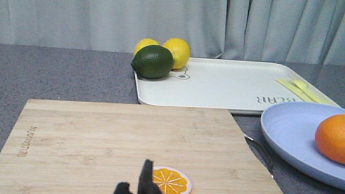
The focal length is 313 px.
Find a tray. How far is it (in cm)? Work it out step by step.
Pixel: (223, 84)
Opposite edges: (135, 80), (321, 92)
Span in the image = sqrt((321 - 135)**2 + (92 - 80)**2) = 186 px
True span ~ 37.8 cm
Distance = focal length * true span / span in the image = 313 * 37.8 / 186 = 63.6 cm
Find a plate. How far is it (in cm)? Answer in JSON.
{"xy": [294, 139], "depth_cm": 49.6}
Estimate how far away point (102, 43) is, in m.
0.792
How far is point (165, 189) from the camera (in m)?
0.342
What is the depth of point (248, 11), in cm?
77.8
